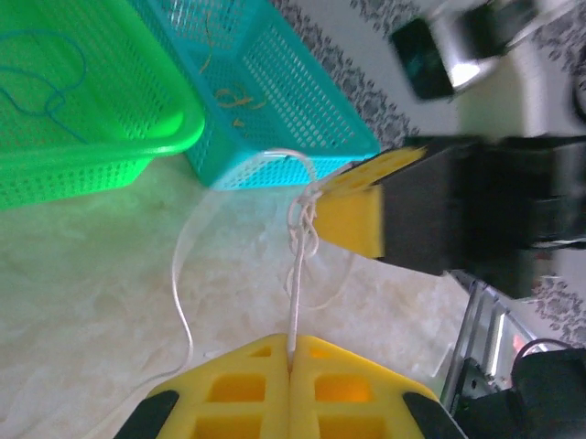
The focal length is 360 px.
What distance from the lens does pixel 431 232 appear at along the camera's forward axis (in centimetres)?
16.2

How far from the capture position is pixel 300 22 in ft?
2.27

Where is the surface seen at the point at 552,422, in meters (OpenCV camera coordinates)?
(0.235, 0.176, 0.315)

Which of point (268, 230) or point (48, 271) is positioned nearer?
point (48, 271)

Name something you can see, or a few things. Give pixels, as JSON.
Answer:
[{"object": "cables", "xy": [296, 294]}]

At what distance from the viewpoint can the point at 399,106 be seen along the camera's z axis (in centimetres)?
64.4

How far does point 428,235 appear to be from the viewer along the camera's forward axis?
0.532ft

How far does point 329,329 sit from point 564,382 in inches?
8.67

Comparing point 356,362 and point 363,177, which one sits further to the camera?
point 363,177

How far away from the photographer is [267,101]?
1.912 feet

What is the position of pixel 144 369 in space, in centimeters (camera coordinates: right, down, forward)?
(-10.5, 10.8, 26.3)

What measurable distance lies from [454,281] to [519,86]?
0.52 m

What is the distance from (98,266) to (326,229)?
0.21 m

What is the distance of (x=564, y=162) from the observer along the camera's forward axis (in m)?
0.14

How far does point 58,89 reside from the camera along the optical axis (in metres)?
0.36

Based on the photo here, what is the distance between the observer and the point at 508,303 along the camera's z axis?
64.7 cm

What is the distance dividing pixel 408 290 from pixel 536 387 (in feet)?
0.64

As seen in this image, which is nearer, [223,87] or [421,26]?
[421,26]
